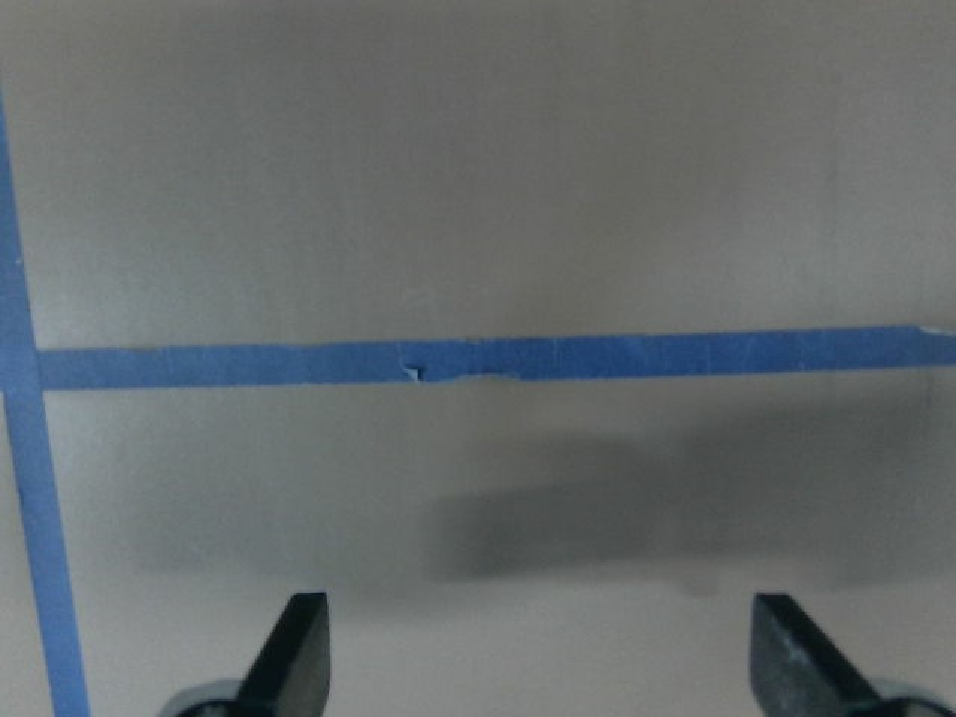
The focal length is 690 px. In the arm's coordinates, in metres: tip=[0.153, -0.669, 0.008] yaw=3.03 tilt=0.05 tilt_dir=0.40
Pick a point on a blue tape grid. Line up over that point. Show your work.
Blue tape grid: at (32, 372)
Spot straight below the gripper: (534, 583)
Offset right in the image: about -0.123 m
Offset up in the image: about 0.055 m
Image right, in the arm's axes = (cos(yaw), sin(yaw)) = (cos(3.03), sin(3.03)) = (-0.994, 0.111)
Image up, in the arm's axes = (-sin(yaw), cos(yaw)) = (-0.111, -0.994)
Move = offset right * image right + offset up * image up = -0.123 * (-0.994, 0.111) + 0.055 * (-0.111, -0.994) = (0.116, -0.068) m
Goal = tip + move = (0.153, -0.669) + (0.116, -0.068) = (0.269, -0.737) m
Length of the move = sqrt(0.116^2 + (-0.068)^2) = 0.134 m
Lined up already (within 0.02 m)? 0.134 >= 0.02, so no
